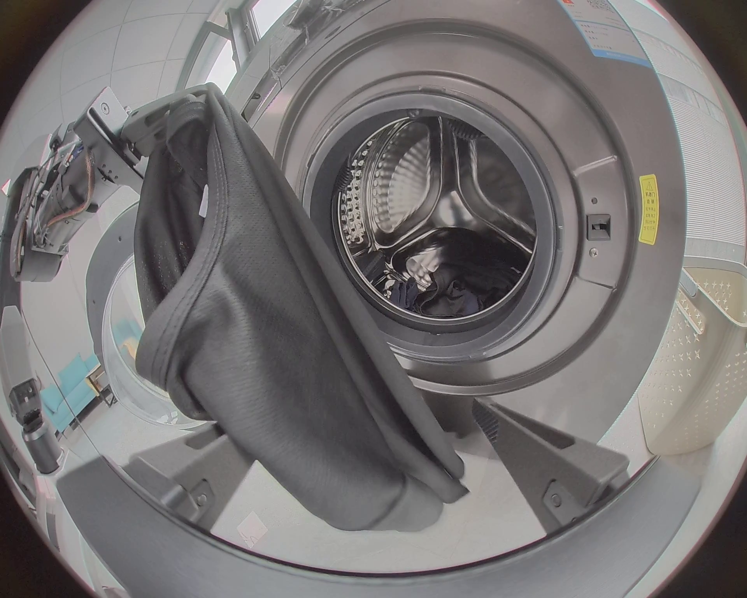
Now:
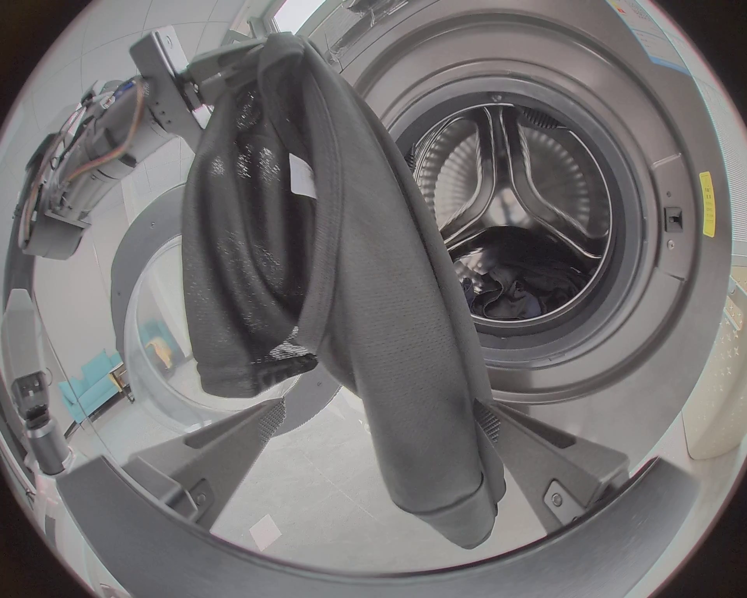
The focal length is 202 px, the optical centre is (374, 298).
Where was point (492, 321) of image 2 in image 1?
[429, 319]
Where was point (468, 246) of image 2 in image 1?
[424, 243]
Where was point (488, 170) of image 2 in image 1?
[436, 172]
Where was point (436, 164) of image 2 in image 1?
[392, 165]
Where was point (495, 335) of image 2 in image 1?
[431, 332]
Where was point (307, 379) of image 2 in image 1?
hidden
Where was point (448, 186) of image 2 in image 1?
[406, 186]
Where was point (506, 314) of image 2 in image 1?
[444, 312]
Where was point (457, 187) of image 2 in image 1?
[414, 188]
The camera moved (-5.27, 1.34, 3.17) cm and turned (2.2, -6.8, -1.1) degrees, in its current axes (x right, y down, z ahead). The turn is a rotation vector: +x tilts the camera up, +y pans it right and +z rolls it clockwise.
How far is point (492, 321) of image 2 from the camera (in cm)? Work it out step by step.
Same point in image 1: (429, 319)
Lens distortion: too large to triangulate
Depth ≈ 28.4 cm
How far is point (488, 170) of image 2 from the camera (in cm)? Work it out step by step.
Same point in image 1: (436, 172)
Lens distortion: too large to triangulate
Depth ≈ 35.0 cm
